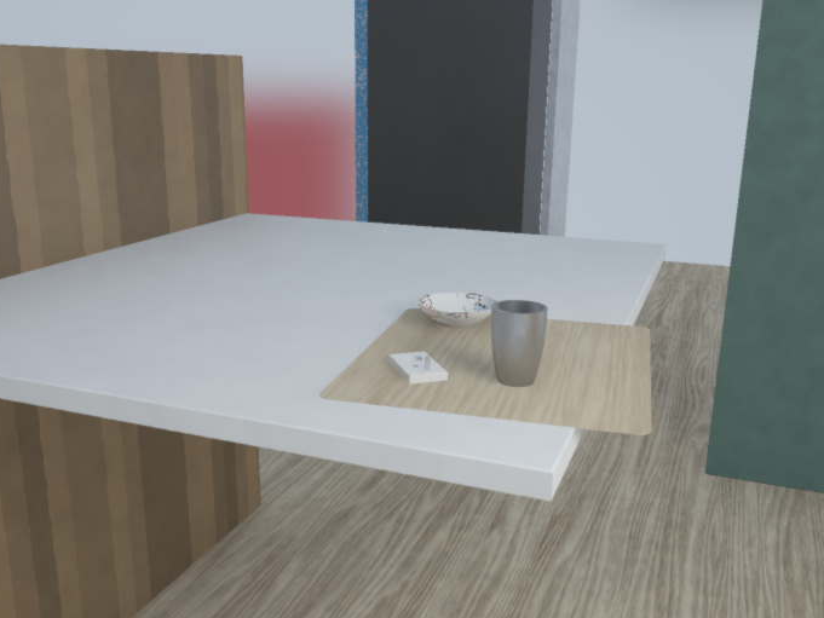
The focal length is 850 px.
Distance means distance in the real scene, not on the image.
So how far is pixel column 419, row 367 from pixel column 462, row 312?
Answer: 15.7 centimetres
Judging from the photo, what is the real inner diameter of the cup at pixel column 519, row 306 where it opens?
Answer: 4.9 centimetres
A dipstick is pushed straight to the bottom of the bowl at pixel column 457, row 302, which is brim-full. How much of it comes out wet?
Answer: 2.2 centimetres
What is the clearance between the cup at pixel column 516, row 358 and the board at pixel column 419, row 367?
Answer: 4.9 centimetres
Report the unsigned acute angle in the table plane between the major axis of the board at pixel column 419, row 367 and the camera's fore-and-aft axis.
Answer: 19 degrees
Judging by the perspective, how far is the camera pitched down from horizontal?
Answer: 15 degrees
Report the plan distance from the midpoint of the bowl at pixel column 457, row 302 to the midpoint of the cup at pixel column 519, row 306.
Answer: 21.7 centimetres
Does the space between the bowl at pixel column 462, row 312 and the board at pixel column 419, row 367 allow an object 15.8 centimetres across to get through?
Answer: no
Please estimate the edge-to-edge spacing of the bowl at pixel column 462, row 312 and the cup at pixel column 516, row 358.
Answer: 13.9 centimetres
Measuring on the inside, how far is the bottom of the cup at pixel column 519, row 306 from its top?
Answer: 7.8 centimetres
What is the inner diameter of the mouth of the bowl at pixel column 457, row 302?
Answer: 9.9 centimetres
